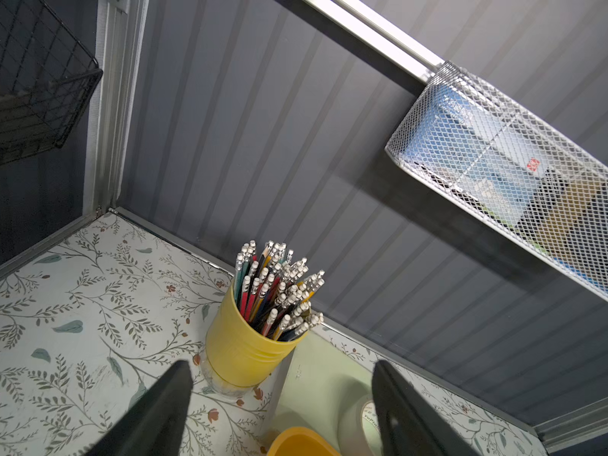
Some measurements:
Measured along the approach axis, the fingertips are short of the yellow pencil cup @ 247,351 by 5.6 inches.
Relative to the jaws, the side-to-side position of the yellow pencil cup @ 247,351 is 1.5 inches to the left.
